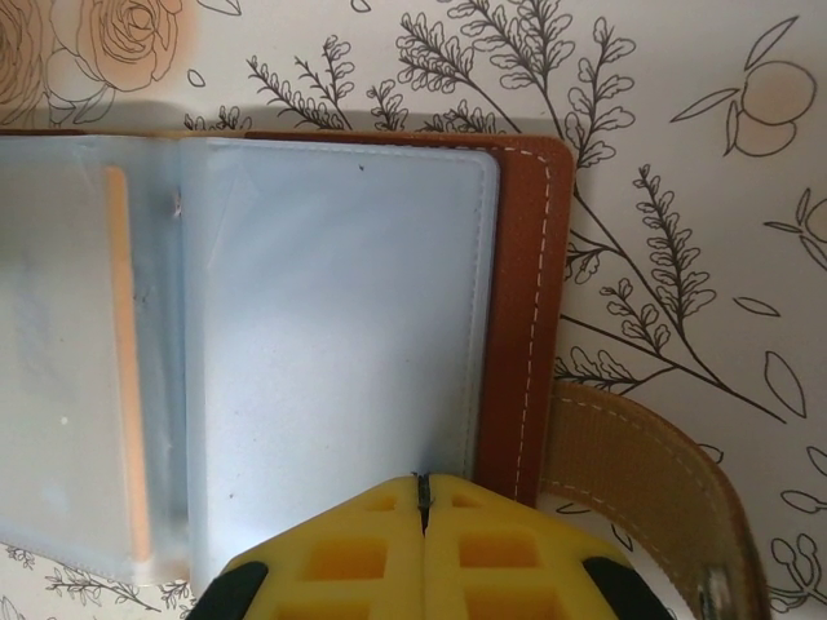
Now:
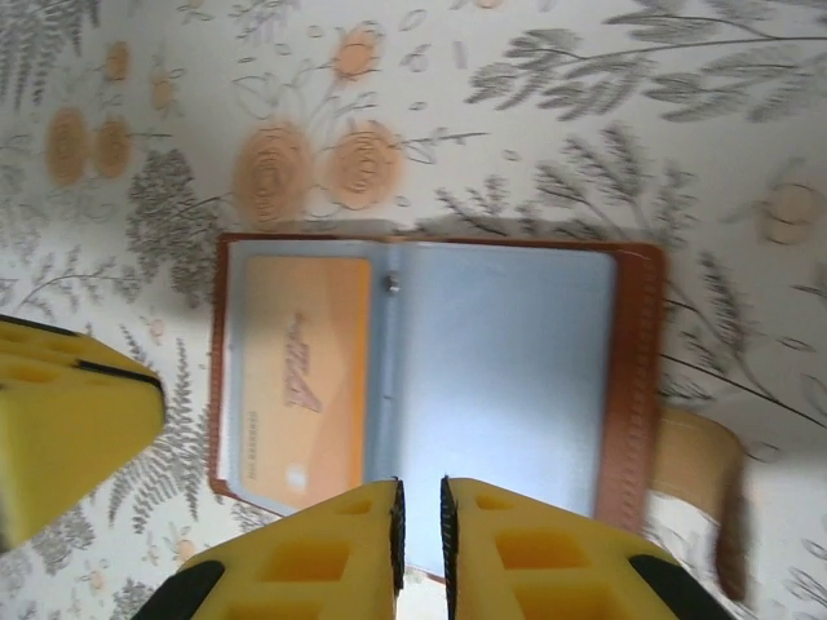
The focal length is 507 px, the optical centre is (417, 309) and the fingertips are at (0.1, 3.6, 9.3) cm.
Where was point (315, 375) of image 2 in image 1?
[61, 345]
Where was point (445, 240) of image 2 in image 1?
[245, 135]
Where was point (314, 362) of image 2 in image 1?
[57, 326]
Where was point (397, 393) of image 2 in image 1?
[190, 370]
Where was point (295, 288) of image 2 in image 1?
[18, 215]
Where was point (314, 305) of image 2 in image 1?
[48, 238]
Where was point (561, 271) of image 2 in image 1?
[418, 179]
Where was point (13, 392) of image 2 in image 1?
out of view
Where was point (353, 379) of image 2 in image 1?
[118, 347]
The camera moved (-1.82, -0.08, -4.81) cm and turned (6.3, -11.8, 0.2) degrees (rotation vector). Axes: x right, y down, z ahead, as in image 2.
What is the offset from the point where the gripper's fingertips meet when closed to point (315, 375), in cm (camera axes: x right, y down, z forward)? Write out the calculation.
Match in image 1: (61, 345)
Lens distortion: small
Corrected for the turn = (61, 345) rotated by (-6.3, 11.8, -0.2) degrees = (196, 396)
Disparity in x = 196 - 315 = -119 px
Pixels from centre = 196 - 417 = -221 px
Depth = (focal length * move right - pixels from centre * move ahead) / disparity = (507 * (-1.82) - (-221) * (-4.81)) / (-119) = (-922.74 - 1063.01) / (-119) = -1985.75 / (-119) = 16.7 cm
Right of the camera = (x - centre x) * depth / focal length = (315 - 417) * 16.7 / 507 = -3.4 cm
Down from the camera = (y - centre y) * depth / focal length = (375 - 309) * 16.7 / 507 = 2.2 cm
Offset = (right, down, depth) - fingertips = (-3.4, 2.2, 16.7) - (0.1, 3.6, 9.3) = (-3.5, -1.4, 7.4) cm
Between the fingers? no
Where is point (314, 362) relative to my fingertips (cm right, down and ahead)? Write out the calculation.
Match in image 1: (57, 326)
Lens distortion: small
Corrected for the turn = (57, 326) rotated by (-6.3, 11.8, -0.2) degrees = (194, 378)
Disparity in x = 194 - 314 = -120 px
Pixels from centre = 194 - 417 = -223 px
Depth = (focal length * move right - pixels from centre * move ahead) / disparity = (507 * (-1.82) - (-223) * (-4.81)) / (-120) = (-922.74 - 1072.63) / (-120) = -1995.37 / (-120) = 16.6 cm
Right of the camera = (x - centre x) * depth / focal length = (314 - 417) * 16.6 / 507 = -3.4 cm
Down from the camera = (y - centre y) * depth / focal length = (362 - 309) * 16.6 / 507 = 1.7 cm
Offset = (right, down, depth) - fingertips = (-3.4, 1.7, 16.6) - (0.1, 3.6, 9.3) = (-3.5, -1.9, 7.3) cm
Between the fingers? no
